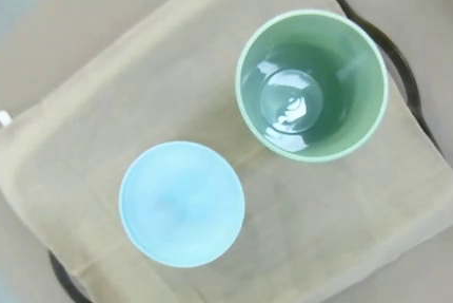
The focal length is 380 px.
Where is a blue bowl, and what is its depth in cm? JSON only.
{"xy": [182, 203], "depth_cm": 34.4}
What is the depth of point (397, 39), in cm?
35.5
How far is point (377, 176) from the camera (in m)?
0.37
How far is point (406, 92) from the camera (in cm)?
36.7
